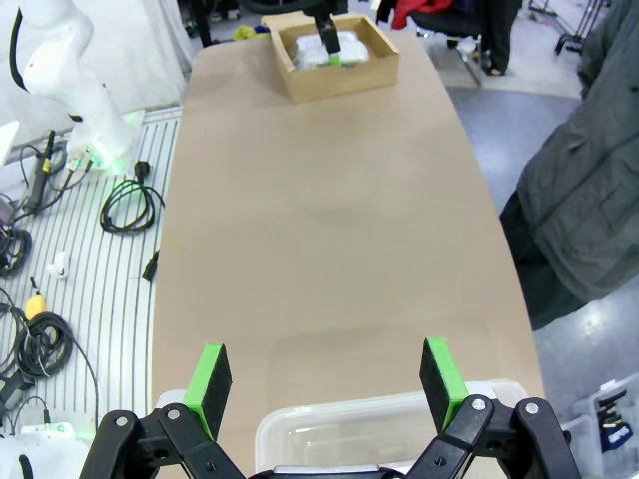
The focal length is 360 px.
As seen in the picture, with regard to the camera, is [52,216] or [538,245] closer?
[538,245]

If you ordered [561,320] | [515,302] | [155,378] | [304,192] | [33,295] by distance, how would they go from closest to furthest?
[155,378]
[515,302]
[304,192]
[33,295]
[561,320]

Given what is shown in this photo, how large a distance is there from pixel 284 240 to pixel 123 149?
1.944ft

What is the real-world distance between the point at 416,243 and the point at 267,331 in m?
0.27

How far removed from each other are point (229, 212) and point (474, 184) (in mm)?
449

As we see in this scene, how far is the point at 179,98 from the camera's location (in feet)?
6.35

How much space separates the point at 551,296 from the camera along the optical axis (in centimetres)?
70.2

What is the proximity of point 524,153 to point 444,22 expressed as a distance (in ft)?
2.91

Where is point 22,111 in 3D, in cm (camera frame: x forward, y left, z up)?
(166.8, 194.3, 89.1)

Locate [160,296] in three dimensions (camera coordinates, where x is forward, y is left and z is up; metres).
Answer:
(0.547, 0.259, -0.079)

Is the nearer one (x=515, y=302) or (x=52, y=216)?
(x=515, y=302)

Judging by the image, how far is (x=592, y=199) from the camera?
20.59 inches

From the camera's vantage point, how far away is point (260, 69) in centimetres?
79.5

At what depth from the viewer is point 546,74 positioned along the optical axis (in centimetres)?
219.3

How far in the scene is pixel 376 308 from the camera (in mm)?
533

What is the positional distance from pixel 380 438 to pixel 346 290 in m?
0.22

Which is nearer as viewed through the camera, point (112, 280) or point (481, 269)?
point (481, 269)

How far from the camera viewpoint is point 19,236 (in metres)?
0.74

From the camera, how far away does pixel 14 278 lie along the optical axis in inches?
27.89

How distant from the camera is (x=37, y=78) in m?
0.53

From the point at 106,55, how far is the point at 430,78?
1720mm

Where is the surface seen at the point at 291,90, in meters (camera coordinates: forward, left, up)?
(0.701, 0.061, 0.324)

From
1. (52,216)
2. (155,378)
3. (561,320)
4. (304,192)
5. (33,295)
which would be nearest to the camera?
(155,378)
